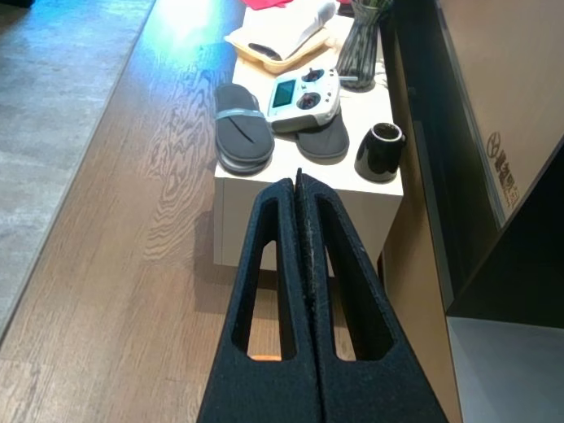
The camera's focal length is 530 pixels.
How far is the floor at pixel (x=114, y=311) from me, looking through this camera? About 1.26 m from the camera.
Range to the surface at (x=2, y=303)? The camera is 1.24 m from the surface at (x=2, y=303).
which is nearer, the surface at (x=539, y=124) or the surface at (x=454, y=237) Looks like the surface at (x=539, y=124).
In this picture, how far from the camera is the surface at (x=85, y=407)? About 1.10 m.
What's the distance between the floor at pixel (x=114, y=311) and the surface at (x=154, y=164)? Around 0.53 m, point to point.
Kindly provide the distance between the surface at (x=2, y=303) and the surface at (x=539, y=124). Roughly 1.21 m.
